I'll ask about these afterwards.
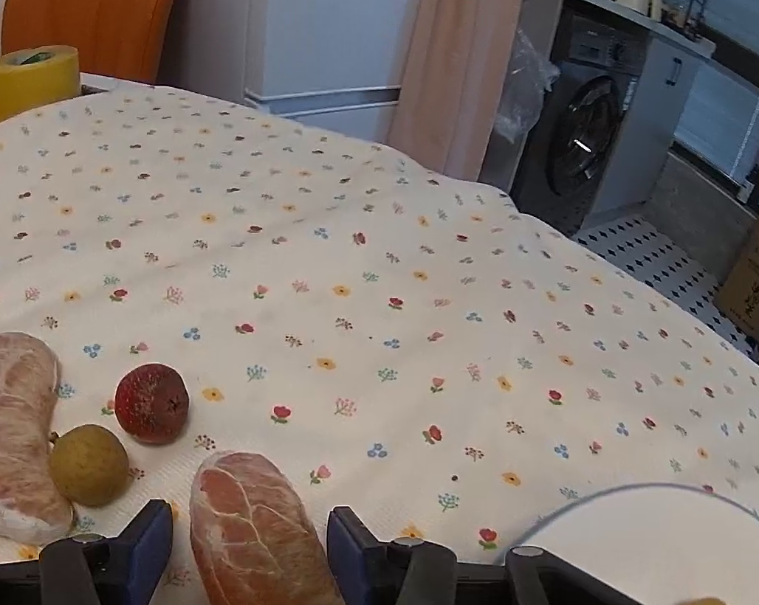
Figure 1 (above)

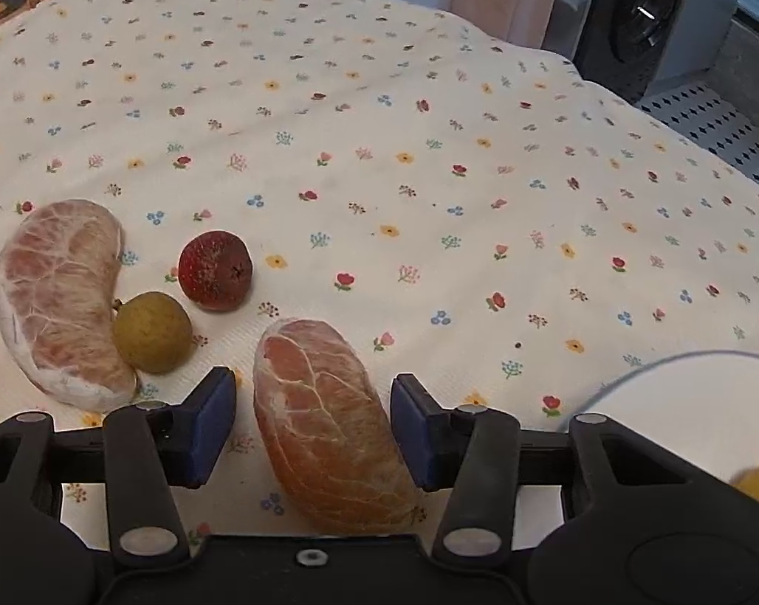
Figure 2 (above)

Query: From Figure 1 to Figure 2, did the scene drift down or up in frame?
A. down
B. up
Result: B
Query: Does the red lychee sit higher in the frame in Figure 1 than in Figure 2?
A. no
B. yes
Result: A
